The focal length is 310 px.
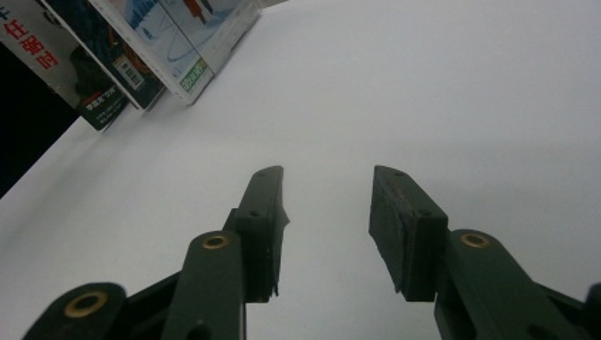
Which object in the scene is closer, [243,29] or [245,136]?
[245,136]

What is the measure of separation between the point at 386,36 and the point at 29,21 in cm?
40.7

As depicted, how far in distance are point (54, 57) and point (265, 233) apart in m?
0.46

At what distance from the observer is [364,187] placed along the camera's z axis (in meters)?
0.19

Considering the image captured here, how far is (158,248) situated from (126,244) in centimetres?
4.2

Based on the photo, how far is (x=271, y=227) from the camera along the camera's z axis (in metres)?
0.08

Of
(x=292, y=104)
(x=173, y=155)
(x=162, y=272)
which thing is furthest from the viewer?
(x=173, y=155)

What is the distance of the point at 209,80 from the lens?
0.37 meters

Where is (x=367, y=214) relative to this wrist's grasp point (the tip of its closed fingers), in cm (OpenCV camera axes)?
(3.0, 1.9, 6.3)

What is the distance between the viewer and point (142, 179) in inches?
12.17

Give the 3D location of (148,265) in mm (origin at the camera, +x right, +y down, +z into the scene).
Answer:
(-114, 72, 231)

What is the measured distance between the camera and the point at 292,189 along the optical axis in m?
0.21

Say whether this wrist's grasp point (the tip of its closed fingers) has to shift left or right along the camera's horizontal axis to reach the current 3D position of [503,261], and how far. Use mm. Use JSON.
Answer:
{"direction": "right", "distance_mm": 33}

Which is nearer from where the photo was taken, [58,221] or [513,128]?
[513,128]

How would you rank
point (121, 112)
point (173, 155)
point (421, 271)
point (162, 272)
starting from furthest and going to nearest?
point (121, 112)
point (173, 155)
point (162, 272)
point (421, 271)

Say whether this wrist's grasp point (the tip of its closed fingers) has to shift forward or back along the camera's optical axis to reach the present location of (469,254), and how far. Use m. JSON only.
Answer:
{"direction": "back", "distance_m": 0.048}

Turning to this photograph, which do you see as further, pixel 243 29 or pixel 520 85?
pixel 243 29

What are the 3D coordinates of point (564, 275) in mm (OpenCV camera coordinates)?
(105, 42, 121)

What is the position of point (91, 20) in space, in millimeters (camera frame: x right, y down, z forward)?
(-222, -160, 325)

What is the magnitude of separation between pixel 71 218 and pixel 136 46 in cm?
19.5

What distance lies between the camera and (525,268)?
128mm

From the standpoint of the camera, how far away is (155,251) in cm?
23.7

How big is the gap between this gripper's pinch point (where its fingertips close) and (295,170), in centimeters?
11.0

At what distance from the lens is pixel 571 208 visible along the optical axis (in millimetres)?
133

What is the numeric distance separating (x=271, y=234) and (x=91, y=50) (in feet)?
1.21

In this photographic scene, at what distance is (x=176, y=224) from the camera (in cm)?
24.4

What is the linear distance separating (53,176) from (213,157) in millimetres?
302
